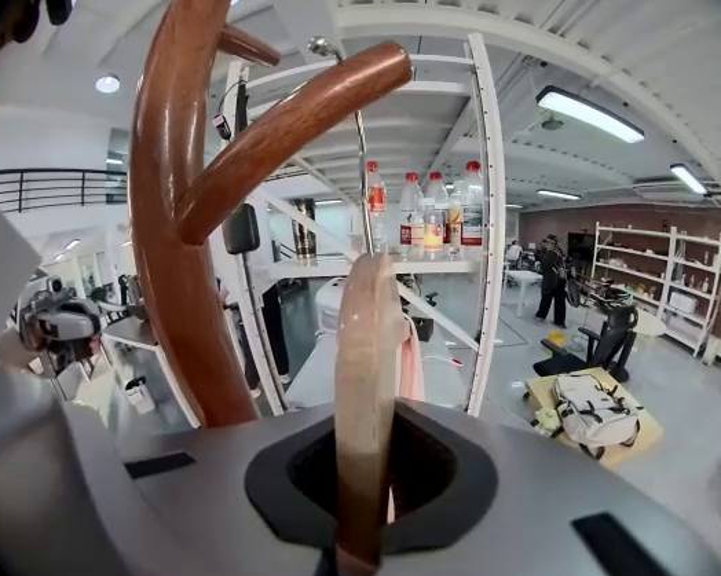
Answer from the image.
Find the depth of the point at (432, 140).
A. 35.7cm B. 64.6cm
B.
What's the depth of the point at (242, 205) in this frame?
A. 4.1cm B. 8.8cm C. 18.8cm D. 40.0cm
D.
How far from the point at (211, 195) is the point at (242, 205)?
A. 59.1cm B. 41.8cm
B.
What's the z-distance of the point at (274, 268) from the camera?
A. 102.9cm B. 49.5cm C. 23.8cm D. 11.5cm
B.
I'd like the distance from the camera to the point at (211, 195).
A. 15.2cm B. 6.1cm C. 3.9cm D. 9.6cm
B.
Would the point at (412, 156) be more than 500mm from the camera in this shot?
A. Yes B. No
A.
